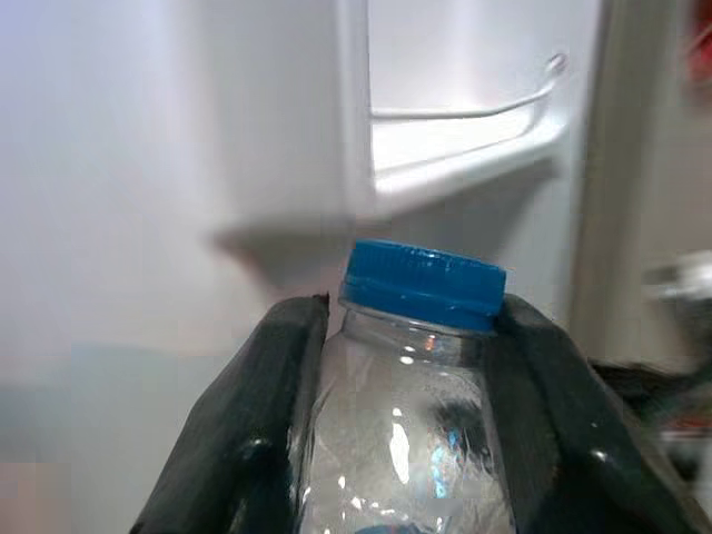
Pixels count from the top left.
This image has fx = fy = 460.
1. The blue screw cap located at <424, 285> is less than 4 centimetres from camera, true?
No.
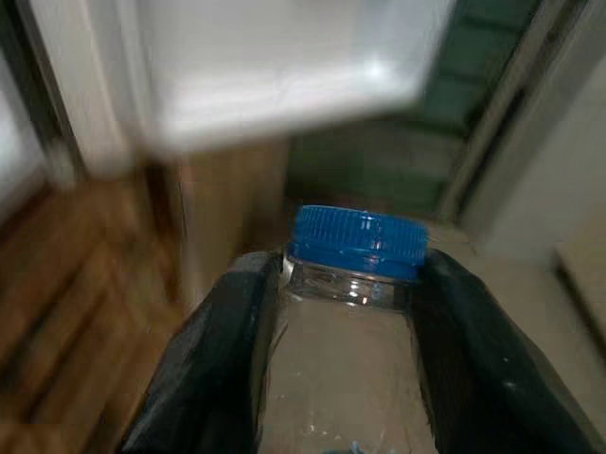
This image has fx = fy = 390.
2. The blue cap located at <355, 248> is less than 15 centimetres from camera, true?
Yes.
